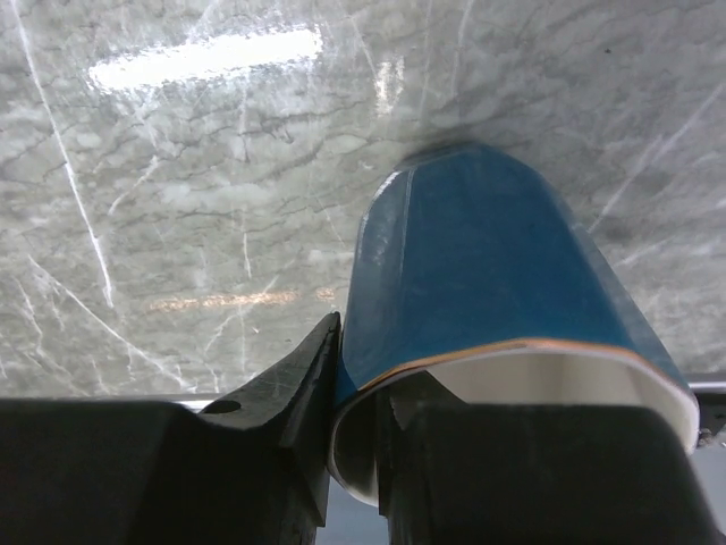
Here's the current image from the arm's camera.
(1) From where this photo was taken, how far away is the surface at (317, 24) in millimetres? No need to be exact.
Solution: 143 mm
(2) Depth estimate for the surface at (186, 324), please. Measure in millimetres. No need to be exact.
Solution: 267 mm
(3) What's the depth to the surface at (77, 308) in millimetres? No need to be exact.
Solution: 261 mm
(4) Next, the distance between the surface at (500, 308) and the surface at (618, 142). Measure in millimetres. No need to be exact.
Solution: 112 mm
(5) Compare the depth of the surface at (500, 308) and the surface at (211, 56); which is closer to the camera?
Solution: The surface at (500, 308)
